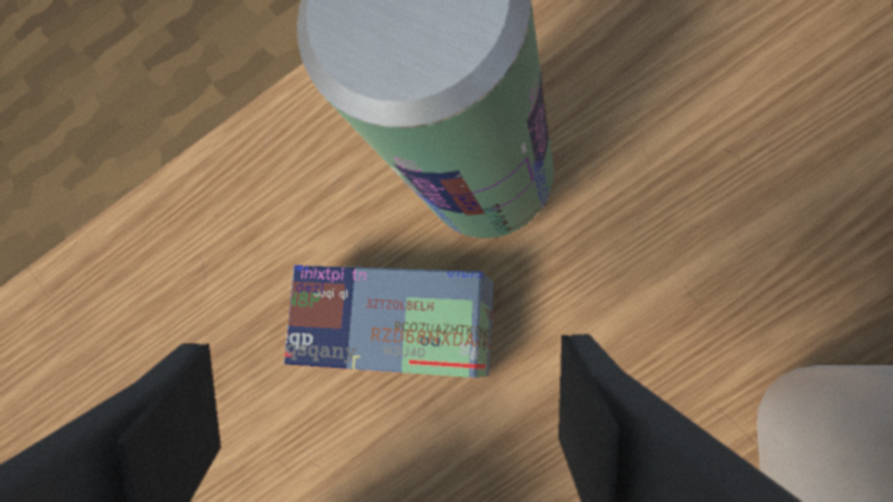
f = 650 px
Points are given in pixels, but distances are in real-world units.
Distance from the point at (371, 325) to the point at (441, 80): 4.7 inches
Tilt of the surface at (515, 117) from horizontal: 90 deg
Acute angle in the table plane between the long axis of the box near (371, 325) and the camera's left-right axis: 4 deg
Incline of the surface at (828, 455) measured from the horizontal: 90 deg
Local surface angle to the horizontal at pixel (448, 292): 0 deg
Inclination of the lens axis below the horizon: 75 deg
